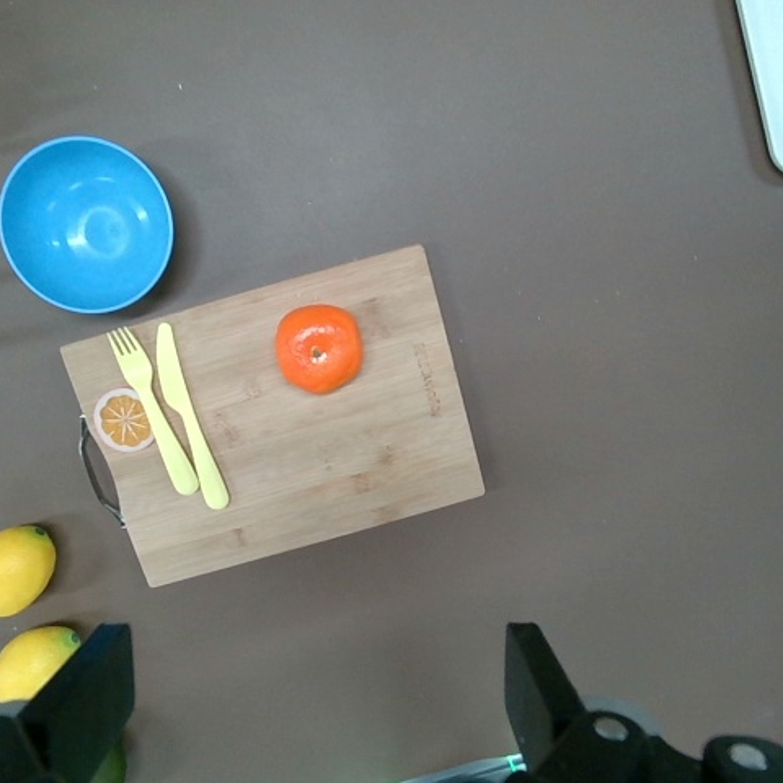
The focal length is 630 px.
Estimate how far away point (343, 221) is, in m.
0.550
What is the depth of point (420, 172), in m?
0.546
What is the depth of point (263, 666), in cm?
62.1
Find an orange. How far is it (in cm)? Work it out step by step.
Location: (317, 335)
Endpoints: (319, 304), (319, 392)
Size in the image = 392 − 304 = 88 px
True size ≈ 7.1 cm
Distance = focal length × true size ÷ size in the image = 630 × 7.1 ÷ 88 = 50.8 cm
